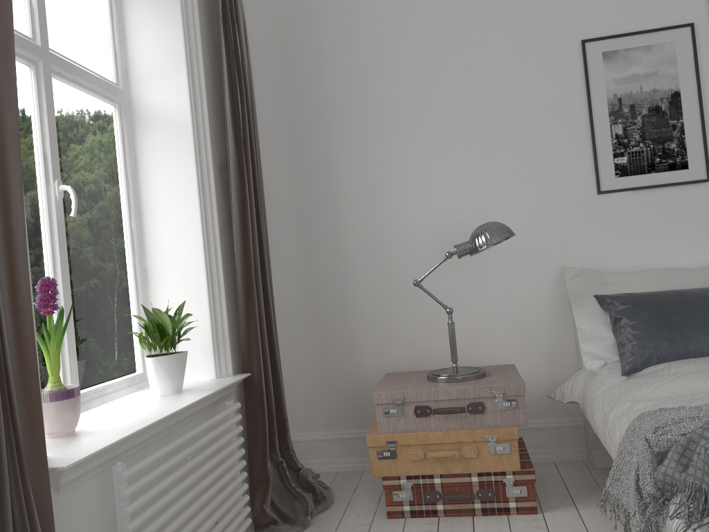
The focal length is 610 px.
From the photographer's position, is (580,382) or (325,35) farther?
(325,35)

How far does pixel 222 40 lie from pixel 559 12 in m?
1.76

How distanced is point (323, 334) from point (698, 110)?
2270mm

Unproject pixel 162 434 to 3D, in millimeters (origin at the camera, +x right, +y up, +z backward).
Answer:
(-648, -569, -2072)

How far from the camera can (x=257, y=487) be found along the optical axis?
2694 millimetres

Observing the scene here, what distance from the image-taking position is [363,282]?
3406 mm

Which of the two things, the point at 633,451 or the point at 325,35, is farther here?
the point at 325,35

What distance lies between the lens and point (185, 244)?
2.70 metres

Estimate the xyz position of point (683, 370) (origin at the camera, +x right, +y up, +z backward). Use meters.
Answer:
(1.28, -0.40, -2.38)

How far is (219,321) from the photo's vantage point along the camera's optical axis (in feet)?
8.93

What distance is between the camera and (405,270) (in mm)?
3367

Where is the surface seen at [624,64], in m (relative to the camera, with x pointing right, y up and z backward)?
(1.40, 1.04, -3.17)

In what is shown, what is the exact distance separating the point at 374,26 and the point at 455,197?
105 cm

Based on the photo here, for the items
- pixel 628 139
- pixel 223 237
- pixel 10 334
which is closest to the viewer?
pixel 10 334

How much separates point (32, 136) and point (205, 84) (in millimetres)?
857

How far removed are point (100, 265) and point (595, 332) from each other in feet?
7.14

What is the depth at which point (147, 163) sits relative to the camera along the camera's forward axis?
2.73 metres

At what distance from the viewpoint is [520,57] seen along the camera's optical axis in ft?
10.7

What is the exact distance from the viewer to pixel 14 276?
1.35 m

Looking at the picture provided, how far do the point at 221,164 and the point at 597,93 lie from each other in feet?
6.43

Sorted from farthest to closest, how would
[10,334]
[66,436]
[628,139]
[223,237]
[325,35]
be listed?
[325,35] > [628,139] > [223,237] > [66,436] > [10,334]

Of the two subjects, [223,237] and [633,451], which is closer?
[633,451]

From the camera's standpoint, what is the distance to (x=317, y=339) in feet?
11.3
